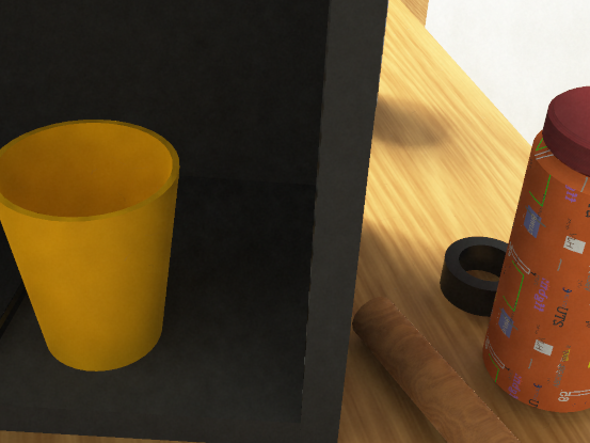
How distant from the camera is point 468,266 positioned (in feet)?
1.620

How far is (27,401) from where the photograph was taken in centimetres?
38.3

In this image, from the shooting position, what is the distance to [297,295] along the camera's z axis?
1.466 ft

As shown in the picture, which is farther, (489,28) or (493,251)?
(489,28)

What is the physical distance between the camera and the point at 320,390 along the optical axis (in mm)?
364

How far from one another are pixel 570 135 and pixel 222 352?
0.628 feet

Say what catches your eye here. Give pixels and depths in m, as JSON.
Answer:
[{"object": "jar", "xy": [586, 243], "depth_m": 0.345}, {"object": "cup", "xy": [92, 258], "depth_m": 0.348}]

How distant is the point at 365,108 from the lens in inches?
11.10

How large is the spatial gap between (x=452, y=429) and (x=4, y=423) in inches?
7.89

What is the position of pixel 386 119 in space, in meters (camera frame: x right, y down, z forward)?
(0.069, -0.077, 0.636)

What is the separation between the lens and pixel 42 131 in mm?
385

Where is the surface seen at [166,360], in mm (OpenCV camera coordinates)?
(-60, 66, 406)

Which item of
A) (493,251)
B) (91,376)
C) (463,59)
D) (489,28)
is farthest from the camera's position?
(463,59)

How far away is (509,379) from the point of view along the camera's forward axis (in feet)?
1.336

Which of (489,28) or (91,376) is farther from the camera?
(489,28)

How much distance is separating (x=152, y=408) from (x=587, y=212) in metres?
0.206

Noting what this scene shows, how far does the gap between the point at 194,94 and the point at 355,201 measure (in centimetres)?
21.9

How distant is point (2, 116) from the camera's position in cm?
51.4
